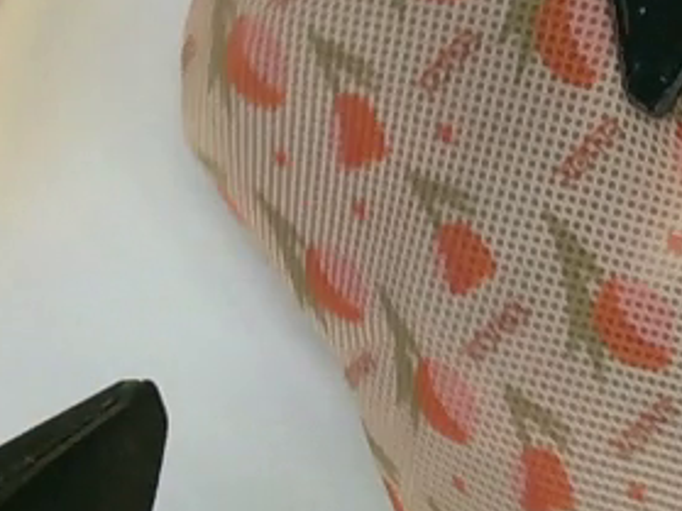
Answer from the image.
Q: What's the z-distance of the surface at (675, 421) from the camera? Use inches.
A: 10.7 in, roughly.
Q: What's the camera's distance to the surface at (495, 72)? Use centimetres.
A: About 26.7 cm from the camera.
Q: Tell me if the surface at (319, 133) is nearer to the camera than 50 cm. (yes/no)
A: Yes
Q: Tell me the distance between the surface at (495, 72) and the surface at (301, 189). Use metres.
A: 0.078 m
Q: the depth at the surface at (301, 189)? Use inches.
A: It's 12.3 in away.
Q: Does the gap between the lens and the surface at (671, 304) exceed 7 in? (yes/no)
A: Yes
